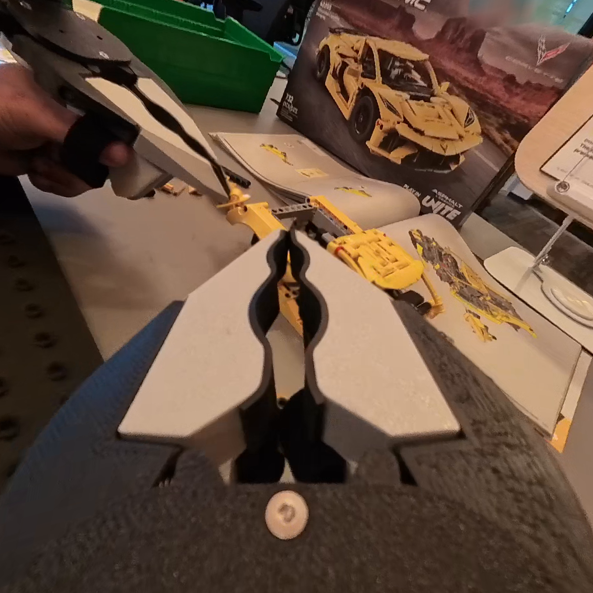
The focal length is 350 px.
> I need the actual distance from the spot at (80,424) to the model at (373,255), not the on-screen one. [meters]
0.238 m.
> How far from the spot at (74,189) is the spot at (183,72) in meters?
0.345 m.
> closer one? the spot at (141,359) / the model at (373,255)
The spot at (141,359).
